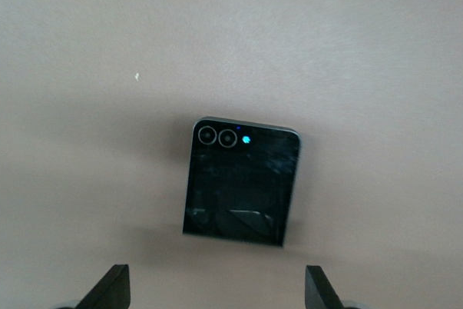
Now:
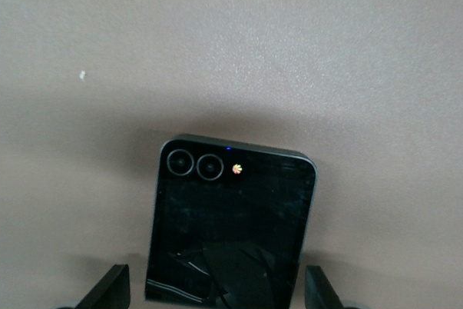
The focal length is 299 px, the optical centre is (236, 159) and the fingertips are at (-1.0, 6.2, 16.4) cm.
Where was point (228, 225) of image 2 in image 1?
[240, 178]
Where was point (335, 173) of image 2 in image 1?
[316, 146]
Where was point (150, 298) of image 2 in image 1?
[185, 231]
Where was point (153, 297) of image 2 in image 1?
[188, 231]
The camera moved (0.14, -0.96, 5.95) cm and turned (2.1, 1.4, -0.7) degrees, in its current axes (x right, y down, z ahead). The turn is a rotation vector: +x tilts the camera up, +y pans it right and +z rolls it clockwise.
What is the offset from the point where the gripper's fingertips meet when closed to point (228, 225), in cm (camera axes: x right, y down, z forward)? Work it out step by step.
In image 1: (240, 178)
Lens distortion: small
Corrected for the turn = (240, 178) rotated by (-2.1, -1.4, 0.7) degrees = (232, 189)
Shift in y = 189 - 225 = -36 px
Pixels from centre = 189 - 159 = 30 px
Depth = (focal length · move down - pixels from centre · move ahead) / shift = (299 · (-0.96) - 30 · 5.95) / (-36) = (-287.04 - 178.5) / (-36) = -465.54 / (-36) = 12.9 cm
Right of the camera = (x - centre x) · depth / focal length = (228 - 236) · 12.9 / 299 = -0.3 cm
Down from the camera = (y - centre y) · depth / focal length = (225 - 159) · 12.9 / 299 = 2.8 cm
Offset = (right, down, depth) - fingertips = (-0.3, 2.8, 12.9) - (-1.0, 6.2, 16.4) = (0.7, -3.4, -3.5) cm
Would the fingertips close on that exact spot? no
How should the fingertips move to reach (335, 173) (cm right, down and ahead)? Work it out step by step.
In image 1: (316, 146)
Lens distortion: small
Corrected for the turn = (316, 146) rotated by (-2.1, -1.4, 0.7) degrees = (308, 158)
Shift in x = 308 - 335 = -27 px
Pixels from centre = 308 - 236 = 72 px
Depth = (focal length · move right - pixels from centre · move ahead) / shift = (299 · 0.14 - 72 · 5.95) / (-27) = (41.86 - 428.4) / (-27) = -386.54 / (-27) = 14.3 cm
Right of the camera = (x - centre x) · depth / focal length = (335 - 236) · 14.3 / 299 = 4.7 cm
Down from the camera = (y - centre y) · depth / focal length = (173 - 159) · 14.3 / 299 = 0.7 cm
Offset = (right, down, depth) - fingertips = (4.7, 0.7, 14.3) - (-1.0, 6.2, 16.4) = (5.7, -5.5, -2.1) cm
Would the fingertips close on that exact spot? no
